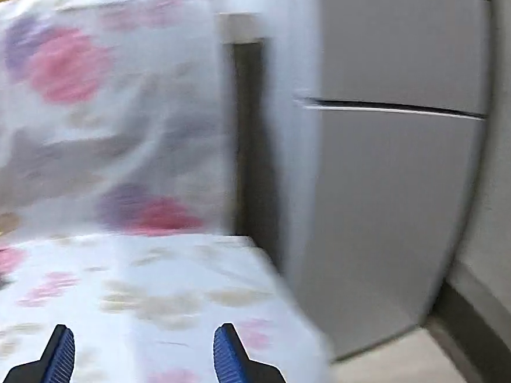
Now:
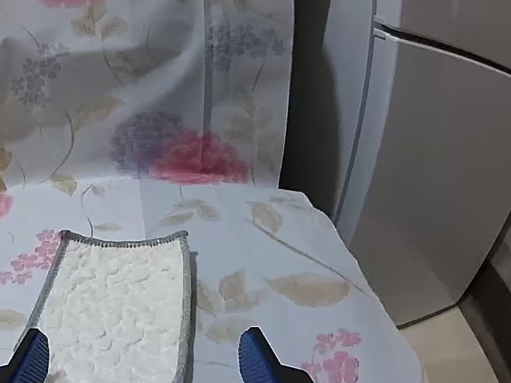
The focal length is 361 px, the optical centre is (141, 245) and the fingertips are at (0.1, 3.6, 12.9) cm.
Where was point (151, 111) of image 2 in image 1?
[126, 184]
